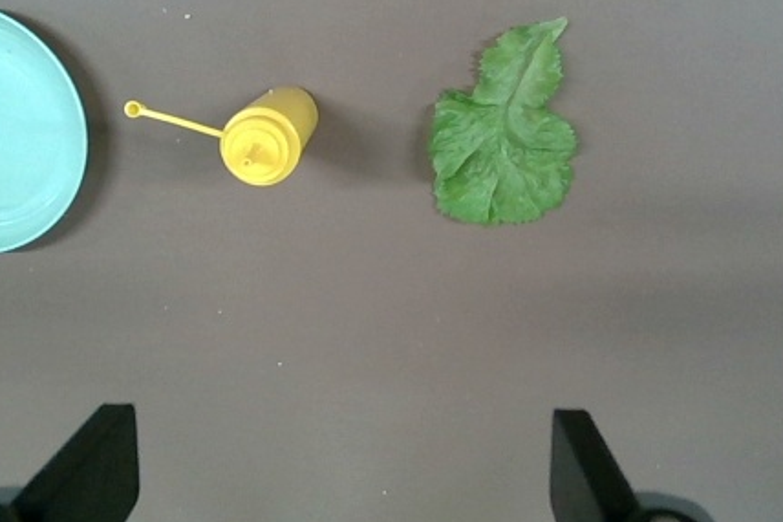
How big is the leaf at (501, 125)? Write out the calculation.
Actual span ~ 14.1 cm
Edge pixels: (494, 43), (510, 222)
Apparent span = sqrt((510 - 494)**2 + (222 - 43)**2) = 180 px
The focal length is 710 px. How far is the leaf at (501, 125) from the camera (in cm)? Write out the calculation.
Depth = focal length * actual span / apparent span = 710 * 14.1 / 180 = 55.6 cm
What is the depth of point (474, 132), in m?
0.54
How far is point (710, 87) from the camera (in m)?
0.55
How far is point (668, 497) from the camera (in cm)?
61.7
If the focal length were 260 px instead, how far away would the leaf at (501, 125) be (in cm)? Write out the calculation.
Depth = focal length * actual span / apparent span = 260 * 14.1 / 180 = 20.4 cm
